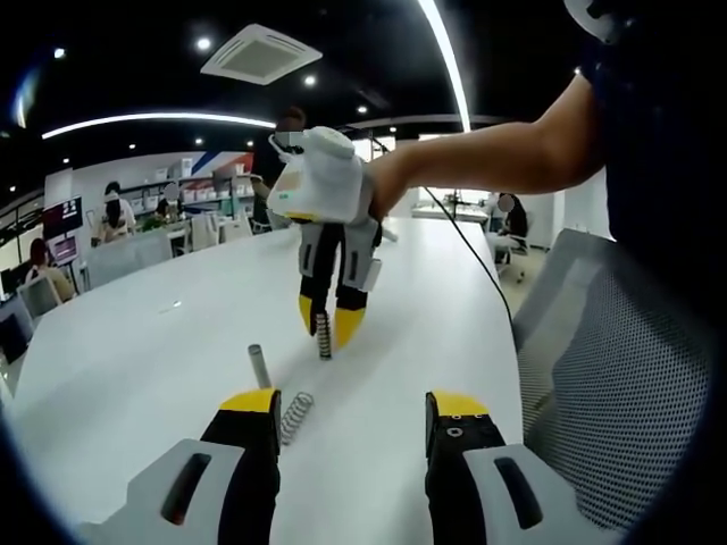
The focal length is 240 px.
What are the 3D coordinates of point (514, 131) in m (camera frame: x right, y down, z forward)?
(0.185, -0.179, 0.200)

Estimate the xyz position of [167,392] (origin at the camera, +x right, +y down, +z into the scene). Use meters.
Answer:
(-0.207, 0.120, 0.176)

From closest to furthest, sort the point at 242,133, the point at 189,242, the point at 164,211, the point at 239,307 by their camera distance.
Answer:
the point at 239,307
the point at 189,242
the point at 164,211
the point at 242,133

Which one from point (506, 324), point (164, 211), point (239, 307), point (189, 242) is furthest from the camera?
point (164, 211)

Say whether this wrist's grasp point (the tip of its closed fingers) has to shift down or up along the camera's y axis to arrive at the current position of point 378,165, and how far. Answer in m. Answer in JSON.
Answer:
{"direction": "up", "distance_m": 0.174}

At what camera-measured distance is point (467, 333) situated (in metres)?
0.294

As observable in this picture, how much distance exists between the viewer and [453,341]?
0.922 feet

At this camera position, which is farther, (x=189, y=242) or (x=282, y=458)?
(x=189, y=242)

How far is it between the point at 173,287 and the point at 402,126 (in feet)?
18.707

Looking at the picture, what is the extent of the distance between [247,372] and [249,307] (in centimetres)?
18.2

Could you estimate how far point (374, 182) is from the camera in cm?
20.7

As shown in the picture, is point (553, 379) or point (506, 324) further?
point (506, 324)

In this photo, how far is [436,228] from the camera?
1283 mm

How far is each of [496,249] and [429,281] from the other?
103.11 inches

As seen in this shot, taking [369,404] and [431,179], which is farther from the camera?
[431,179]

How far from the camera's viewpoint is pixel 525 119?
2895mm

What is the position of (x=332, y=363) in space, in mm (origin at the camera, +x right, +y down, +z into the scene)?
(-29, 90, 248)

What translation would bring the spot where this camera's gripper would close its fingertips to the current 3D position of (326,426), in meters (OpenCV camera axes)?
(-0.030, 0.060, 0.054)

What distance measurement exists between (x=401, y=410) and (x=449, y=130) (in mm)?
5668

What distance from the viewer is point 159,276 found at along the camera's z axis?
1.928 feet

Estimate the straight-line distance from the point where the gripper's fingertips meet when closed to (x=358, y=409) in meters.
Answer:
0.090

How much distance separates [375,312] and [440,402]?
0.883 ft

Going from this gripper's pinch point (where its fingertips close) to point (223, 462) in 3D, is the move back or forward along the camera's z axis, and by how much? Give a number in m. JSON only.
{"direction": "back", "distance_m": 0.073}

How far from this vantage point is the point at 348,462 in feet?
0.447

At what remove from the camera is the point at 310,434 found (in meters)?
0.161

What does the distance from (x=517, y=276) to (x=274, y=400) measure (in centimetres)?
347.4

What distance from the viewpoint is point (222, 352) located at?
0.846 ft
